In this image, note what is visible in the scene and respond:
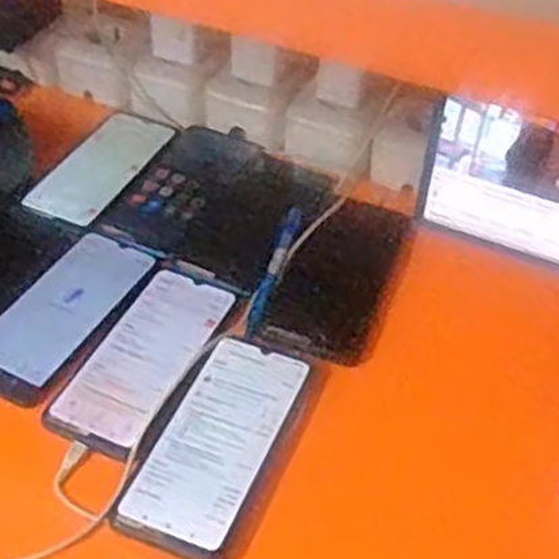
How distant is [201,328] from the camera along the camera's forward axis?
0.689 m

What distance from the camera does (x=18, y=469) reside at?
60.9 centimetres

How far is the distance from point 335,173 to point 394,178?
0.056m

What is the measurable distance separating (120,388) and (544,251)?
344 millimetres

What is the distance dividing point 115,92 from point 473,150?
1.193 ft

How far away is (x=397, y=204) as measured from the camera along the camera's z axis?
0.812m

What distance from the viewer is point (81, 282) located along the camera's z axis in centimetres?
71.7

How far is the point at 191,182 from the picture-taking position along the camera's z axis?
81.3 cm

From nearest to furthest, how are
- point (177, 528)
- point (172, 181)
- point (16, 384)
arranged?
point (177, 528) < point (16, 384) < point (172, 181)

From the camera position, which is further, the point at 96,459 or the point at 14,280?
the point at 14,280

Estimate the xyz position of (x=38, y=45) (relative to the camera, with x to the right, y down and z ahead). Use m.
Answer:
(-0.235, -0.228, 0.893)

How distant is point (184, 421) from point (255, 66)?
14.35 inches

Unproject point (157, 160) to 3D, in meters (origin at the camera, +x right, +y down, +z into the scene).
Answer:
(-0.111, -0.108, 0.832)

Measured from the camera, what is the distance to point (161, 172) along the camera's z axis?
818mm

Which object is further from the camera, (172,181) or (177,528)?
(172,181)

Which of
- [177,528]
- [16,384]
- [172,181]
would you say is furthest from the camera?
[172,181]

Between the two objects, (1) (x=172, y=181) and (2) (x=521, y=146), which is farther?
(1) (x=172, y=181)

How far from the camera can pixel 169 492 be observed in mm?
581

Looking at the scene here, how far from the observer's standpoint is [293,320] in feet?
2.251

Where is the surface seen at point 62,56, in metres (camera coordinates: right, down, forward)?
(-0.210, -0.217, 0.891)

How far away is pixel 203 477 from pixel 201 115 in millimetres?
399

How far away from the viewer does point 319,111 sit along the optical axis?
82.7cm

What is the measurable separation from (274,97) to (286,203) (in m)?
0.122
